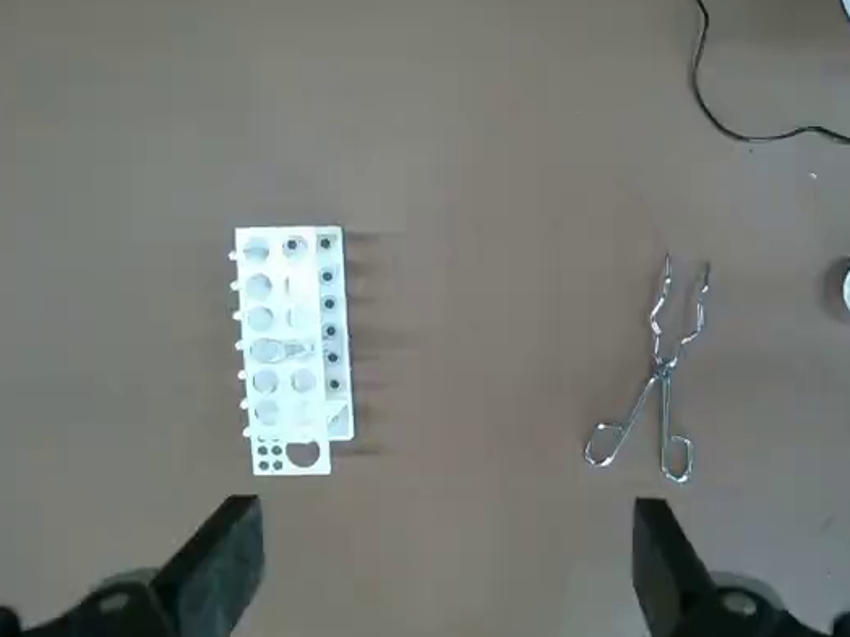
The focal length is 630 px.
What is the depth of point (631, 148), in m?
0.62
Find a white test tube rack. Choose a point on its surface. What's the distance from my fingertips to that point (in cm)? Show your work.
Where the fingertips would meet: pixel (452, 506), depth: about 15.6 cm
White test tube rack: pixel (291, 350), depth: about 55.7 cm
Ahead = object depth - fingertip depth = 55.7 - 15.6 = 40.1 cm
Right of the fingertips: about -16.4 cm
Down from the fingertips: about -0.8 cm
Straight-line distance = sqrt(ahead^2 + right^2 + down^2) = sqrt(40.1^2 + (-16.4)^2 + (-0.8)^2) = 43.3 cm
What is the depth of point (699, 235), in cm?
62.5
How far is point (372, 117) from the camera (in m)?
0.62
